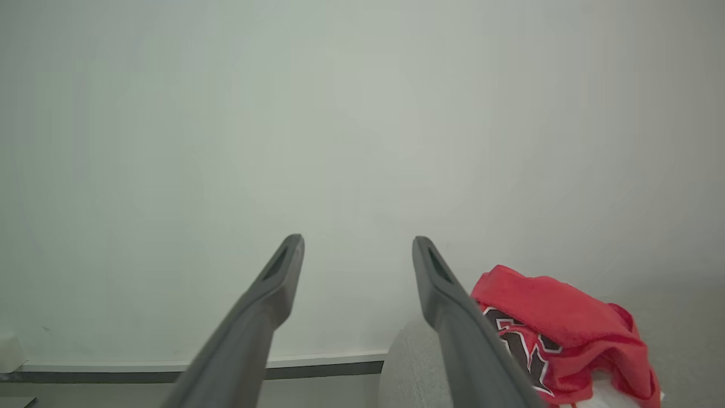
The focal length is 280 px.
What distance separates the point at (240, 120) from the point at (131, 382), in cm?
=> 76.6
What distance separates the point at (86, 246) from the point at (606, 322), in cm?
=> 93.3
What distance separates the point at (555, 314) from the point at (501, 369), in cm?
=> 24.4
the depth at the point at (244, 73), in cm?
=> 53.0
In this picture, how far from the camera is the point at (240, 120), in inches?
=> 21.8
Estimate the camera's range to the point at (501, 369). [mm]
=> 58
